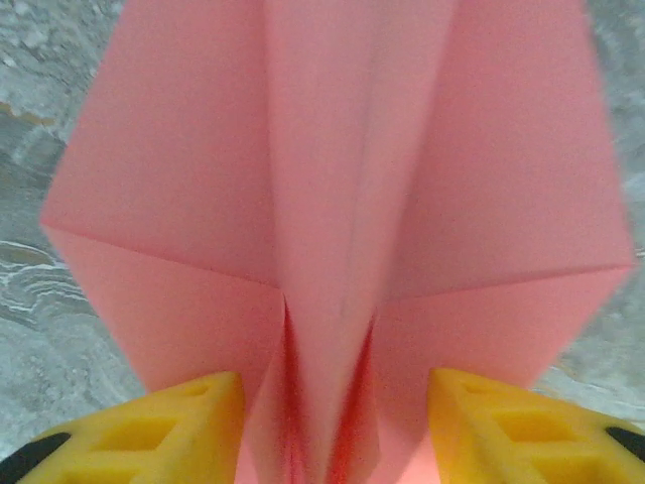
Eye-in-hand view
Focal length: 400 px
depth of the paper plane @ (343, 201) 9 centimeters
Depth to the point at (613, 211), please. 10 centimeters
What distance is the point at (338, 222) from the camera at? 9 centimeters
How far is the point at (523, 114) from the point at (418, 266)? 5 centimeters
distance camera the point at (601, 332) 11 centimeters
